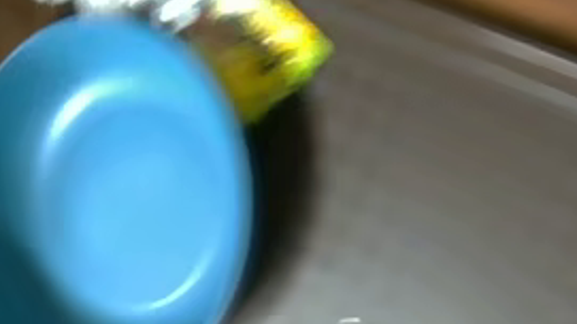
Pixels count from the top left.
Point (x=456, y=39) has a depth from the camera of 0.335 meters.
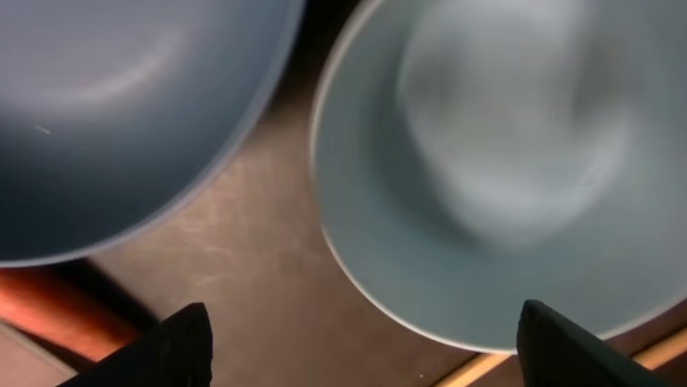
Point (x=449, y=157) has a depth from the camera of 0.159 meters.
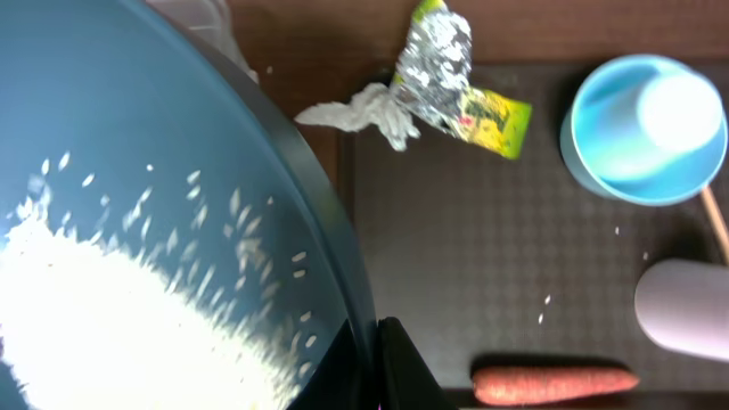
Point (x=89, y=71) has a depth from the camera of 0.109 meters.
